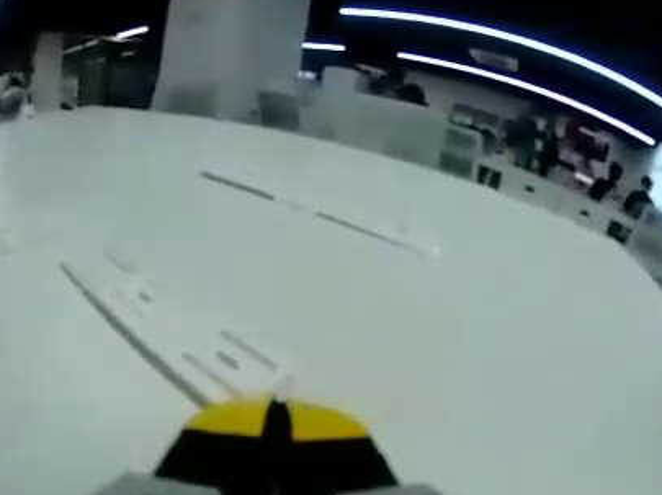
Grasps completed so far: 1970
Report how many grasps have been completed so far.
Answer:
So far, 1970 grasps have been completed.
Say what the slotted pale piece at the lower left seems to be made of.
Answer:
Possibly plastic or painted metal
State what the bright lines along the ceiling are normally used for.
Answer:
They are used to light up the room.
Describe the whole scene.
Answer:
A wide white tabletop fills most of the view, with long, pale, narrow pieces lying on it and a yellow and black gripper tip at the bottom edge. Behind it is a dim indoor space with people, pale partitions and bright linear lights on a dark ceiling.
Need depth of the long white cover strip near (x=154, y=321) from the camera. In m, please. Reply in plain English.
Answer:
Roughly 0.149 m from the viewpoint.
